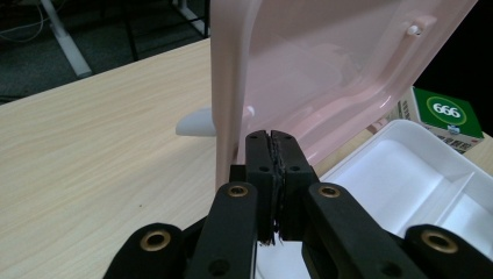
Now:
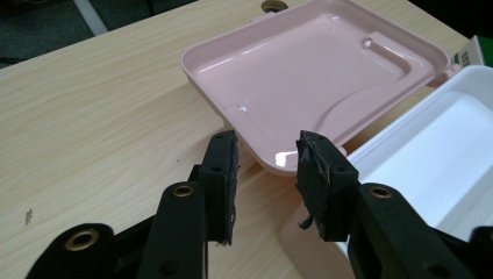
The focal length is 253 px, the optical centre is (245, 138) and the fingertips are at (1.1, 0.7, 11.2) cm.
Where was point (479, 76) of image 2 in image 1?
[405, 128]
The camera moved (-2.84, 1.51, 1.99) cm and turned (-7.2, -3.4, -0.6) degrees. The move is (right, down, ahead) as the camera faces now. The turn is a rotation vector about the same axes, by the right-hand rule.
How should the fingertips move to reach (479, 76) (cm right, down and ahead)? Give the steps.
Same point in image 1: (405, 128)
Lens distortion: small
Corrected for the turn = (405, 128) rotated by (7.2, 3.4, 0.6) degrees = (429, 97)
Parallax in x = 429 - 479 = -50 px
Pixels from centre = 429 - 245 = 184 px
Depth = (focal length * move right - pixels from centre * move ahead) / parallax = (253 * (-2.84) - 184 * 1.99) / (-50) = (-718.52 - 366.16) / (-50) = -1084.68 / (-50) = 21.7 cm
Right of the camera ≈ 20.3 cm
Down from the camera ≈ -5.4 cm
Offset = (right, down, depth) - fingertips = (20.3, -5.4, 21.7) - (1.1, 0.7, 11.2) = (19.2, -6.1, 10.5) cm
Between the fingers? no
